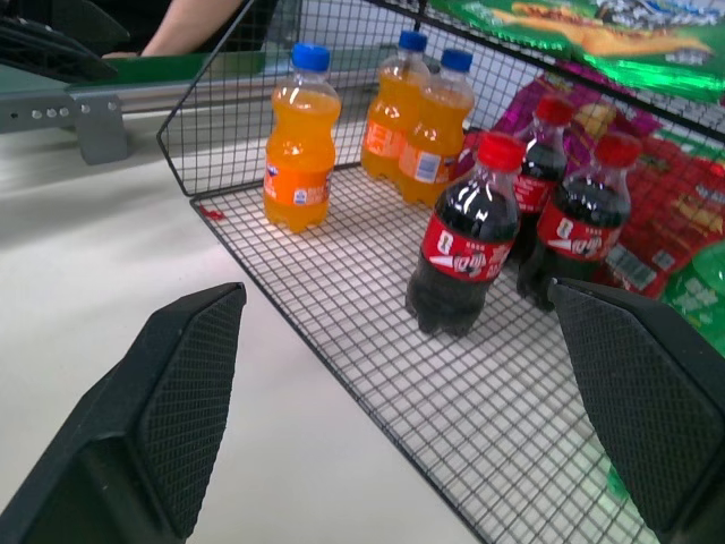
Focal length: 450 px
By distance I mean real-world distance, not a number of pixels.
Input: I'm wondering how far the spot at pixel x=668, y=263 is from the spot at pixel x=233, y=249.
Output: 39.5 centimetres
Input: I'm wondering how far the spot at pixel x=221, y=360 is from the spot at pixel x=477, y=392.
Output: 27.1 centimetres
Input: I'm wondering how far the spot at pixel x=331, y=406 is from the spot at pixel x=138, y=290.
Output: 16.8 centimetres
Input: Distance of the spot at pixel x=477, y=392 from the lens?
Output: 32.1 centimetres
